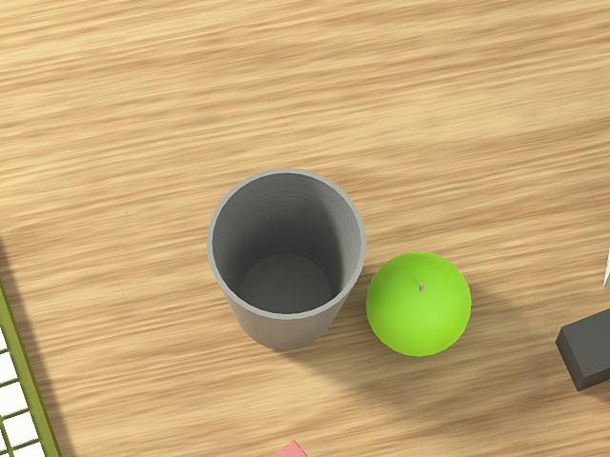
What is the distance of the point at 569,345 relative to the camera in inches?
55.76

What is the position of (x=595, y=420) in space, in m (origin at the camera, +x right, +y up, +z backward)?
(0.169, -0.112, -1.435)

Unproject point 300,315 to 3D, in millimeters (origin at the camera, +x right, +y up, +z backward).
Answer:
(-2, -47, -1340)

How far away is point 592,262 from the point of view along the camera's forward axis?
1466 millimetres

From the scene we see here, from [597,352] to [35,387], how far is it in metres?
0.32

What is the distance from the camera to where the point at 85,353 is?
1443 mm

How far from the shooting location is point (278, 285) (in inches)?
57.25

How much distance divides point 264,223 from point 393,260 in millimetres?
77

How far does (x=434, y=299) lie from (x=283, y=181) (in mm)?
111

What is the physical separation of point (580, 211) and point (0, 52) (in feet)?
1.20

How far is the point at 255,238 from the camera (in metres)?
1.43

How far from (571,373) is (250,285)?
19.5 cm

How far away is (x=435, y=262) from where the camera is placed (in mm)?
1412

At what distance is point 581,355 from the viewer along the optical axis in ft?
4.64

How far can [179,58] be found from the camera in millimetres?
1504

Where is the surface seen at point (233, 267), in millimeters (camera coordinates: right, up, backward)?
(-41, -22, -1426)

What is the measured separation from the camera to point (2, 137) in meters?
1.49

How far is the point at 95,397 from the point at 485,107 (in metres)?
0.29
